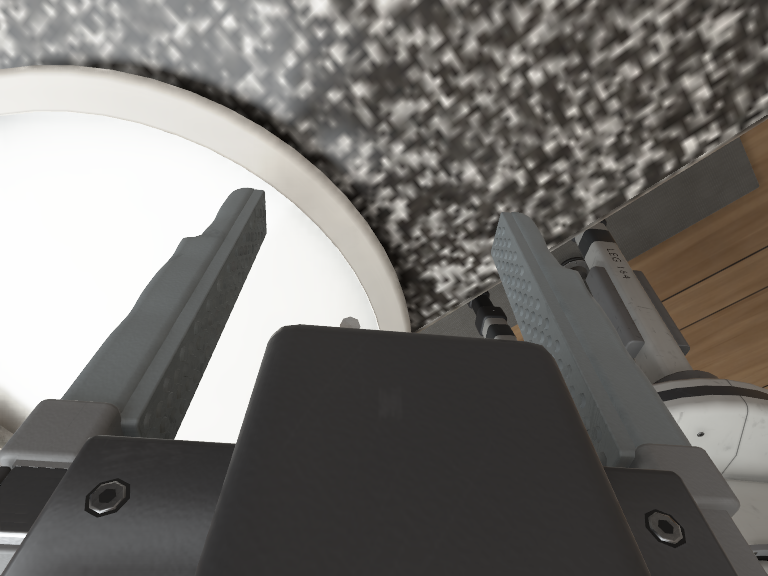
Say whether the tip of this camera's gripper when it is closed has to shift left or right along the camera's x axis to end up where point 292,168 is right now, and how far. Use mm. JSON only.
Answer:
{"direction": "left", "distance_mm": 35}

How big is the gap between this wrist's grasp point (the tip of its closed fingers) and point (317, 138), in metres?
0.05

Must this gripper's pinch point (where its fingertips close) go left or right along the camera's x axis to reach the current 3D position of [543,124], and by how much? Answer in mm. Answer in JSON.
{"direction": "right", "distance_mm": 64}

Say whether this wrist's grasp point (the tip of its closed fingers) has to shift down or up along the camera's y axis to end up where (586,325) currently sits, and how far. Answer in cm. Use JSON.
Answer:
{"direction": "down", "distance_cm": 3.2}

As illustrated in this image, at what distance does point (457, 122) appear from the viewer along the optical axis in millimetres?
190

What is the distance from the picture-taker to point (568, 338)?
0.351ft

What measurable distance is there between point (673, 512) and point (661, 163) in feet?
0.58

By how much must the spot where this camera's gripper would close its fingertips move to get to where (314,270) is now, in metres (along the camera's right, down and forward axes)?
(-0.032, 0.015, 0.058)

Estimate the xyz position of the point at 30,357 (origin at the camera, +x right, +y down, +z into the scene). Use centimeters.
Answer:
(-19.2, 3.8, 25.8)

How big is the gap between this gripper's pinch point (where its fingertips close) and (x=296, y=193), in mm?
41

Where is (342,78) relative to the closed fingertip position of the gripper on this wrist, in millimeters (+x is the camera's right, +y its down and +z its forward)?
(-15, -57, 15)

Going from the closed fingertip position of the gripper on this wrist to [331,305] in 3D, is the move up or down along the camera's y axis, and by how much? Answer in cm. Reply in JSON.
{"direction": "down", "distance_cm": 3.2}

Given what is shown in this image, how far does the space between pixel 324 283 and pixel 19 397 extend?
19.9 cm

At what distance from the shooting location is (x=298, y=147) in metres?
0.20

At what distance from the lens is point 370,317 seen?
23.9 centimetres

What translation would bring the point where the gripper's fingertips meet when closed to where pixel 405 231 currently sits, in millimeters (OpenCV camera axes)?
(10, -3, 49)

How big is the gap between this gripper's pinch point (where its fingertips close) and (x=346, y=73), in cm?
6.2

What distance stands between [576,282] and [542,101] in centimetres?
9.2

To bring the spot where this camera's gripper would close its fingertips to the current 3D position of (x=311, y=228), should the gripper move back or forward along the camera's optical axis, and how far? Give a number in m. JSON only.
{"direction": "forward", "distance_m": 0.046}

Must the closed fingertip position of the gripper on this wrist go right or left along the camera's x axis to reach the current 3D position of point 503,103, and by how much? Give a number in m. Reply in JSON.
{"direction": "right", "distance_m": 0.047}
